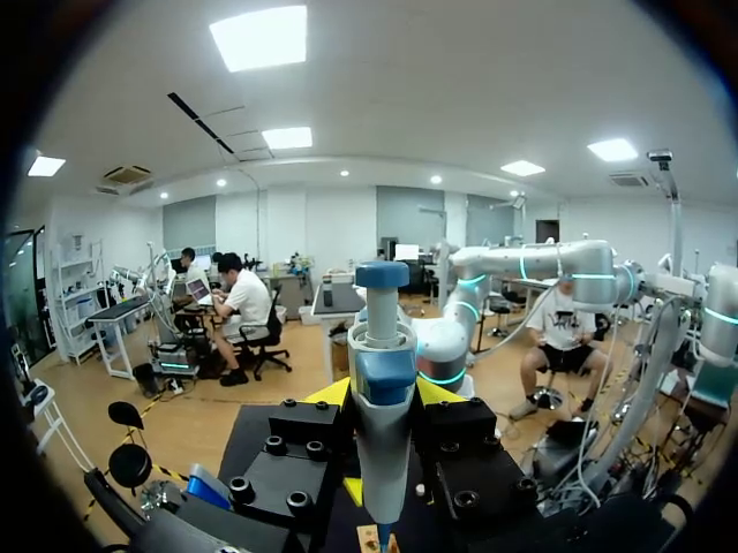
What's the depth of the point at [356, 134] in this frame? about 2.64 m
The point at [195, 300] — depth? about 1.91 m
How far into the scene is the point at [326, 266], counting from the camera? about 5.22 m
